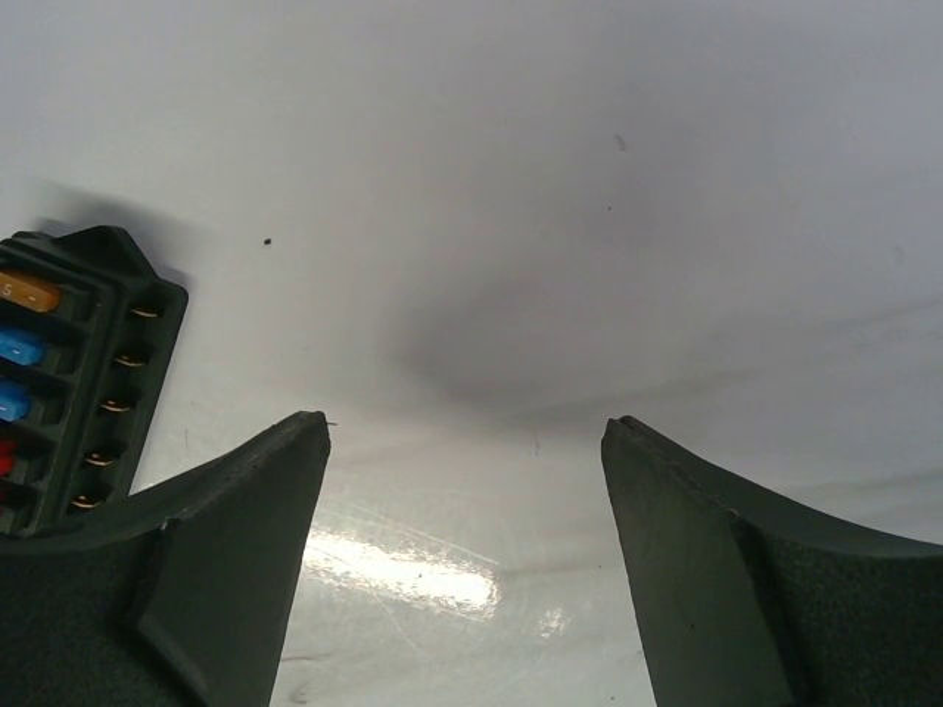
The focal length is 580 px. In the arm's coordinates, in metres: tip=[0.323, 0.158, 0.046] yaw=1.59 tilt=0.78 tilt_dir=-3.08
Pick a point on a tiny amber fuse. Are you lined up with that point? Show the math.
Tiny amber fuse: pixel (27, 290)
Spot straight below the gripper: (462, 404)
Error right in the image: about -0.108 m
Error up in the image: about 0.035 m
Image right, in the arm's axes = (cos(yaw), sin(yaw)) = (cos(1.59), sin(1.59)) = (-0.019, 1.000)
Image up, in the arm's axes = (-sin(yaw), cos(yaw)) = (-1.000, -0.019)
Move = error right * image right + error up * image up = -0.108 * (-0.019, 1.000) + 0.035 * (-1.000, -0.019) = (-0.033, -0.109) m
New position = tip + move = (0.323, 0.158) + (-0.033, -0.109) = (0.290, 0.049) m
Length of the move = sqrt((-0.033)^2 + (-0.109)^2) = 0.114 m
Lined up (within 0.02 m)? 0.114 >= 0.02, so no
